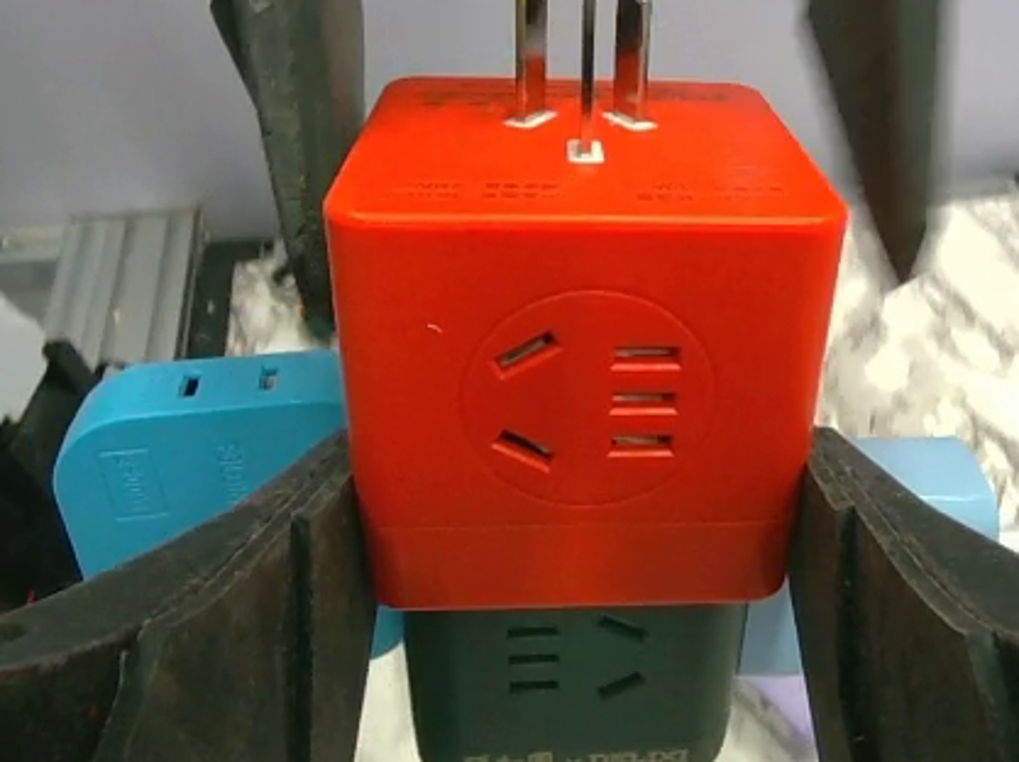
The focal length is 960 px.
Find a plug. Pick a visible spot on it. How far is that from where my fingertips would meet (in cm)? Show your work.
Where the fingertips would meet: at (590, 449), depth ≈ 14.9 cm
Plug: at (582, 269), depth ≈ 10.8 cm
Ahead = object depth - fingertip depth = 10.8 - 14.9 = -4.1 cm
Right of the fingertips ≈ 0.1 cm
Down from the fingertips ≈ -2.6 cm
Total distance = sqrt(ahead^2 + right^2 + down^2) = sqrt((-4.1)^2 + 0.1^2 + (-2.6)^2) = 4.9 cm
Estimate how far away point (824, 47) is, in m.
0.153
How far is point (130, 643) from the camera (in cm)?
7.0
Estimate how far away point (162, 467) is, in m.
0.158
